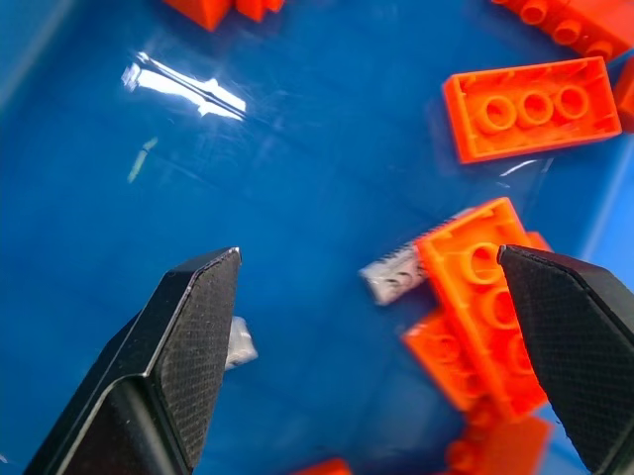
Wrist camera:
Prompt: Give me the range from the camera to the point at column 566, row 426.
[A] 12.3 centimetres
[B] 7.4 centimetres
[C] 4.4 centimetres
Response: B

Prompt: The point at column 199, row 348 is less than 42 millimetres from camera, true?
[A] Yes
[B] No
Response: B

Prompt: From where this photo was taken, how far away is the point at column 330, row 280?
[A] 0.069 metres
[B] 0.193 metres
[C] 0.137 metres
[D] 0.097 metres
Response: C

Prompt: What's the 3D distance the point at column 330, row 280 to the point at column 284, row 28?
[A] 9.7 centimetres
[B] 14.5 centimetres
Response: A

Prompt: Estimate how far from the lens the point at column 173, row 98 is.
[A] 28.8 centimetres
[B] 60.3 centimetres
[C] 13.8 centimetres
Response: C

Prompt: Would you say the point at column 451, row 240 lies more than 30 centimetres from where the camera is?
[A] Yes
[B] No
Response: B

